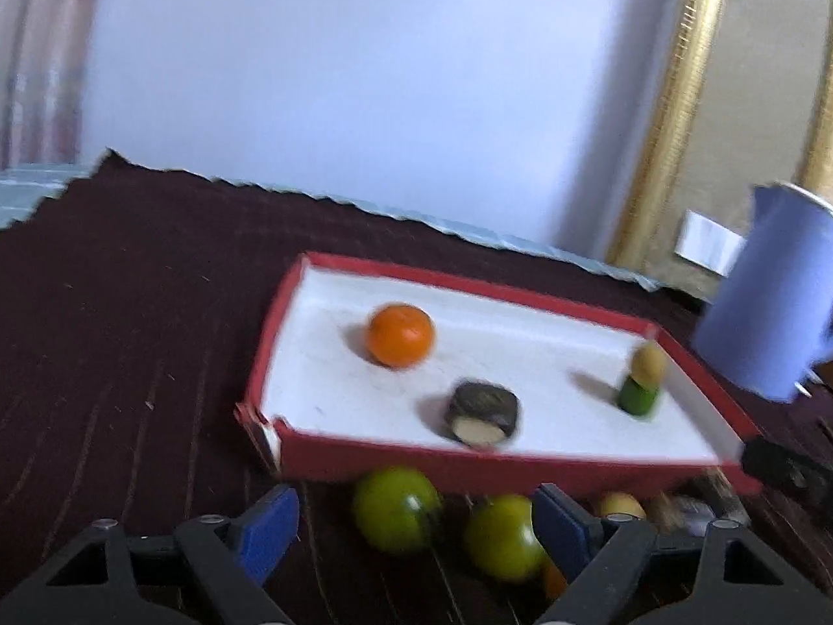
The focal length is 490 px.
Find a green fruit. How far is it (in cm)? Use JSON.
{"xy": [397, 505], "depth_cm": 17.0}
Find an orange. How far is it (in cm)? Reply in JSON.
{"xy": [401, 332], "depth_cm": 28.6}
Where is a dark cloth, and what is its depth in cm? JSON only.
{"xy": [76, 370], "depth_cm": 21.5}
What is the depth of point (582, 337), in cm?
39.7
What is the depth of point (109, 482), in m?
0.166
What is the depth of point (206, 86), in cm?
81.0
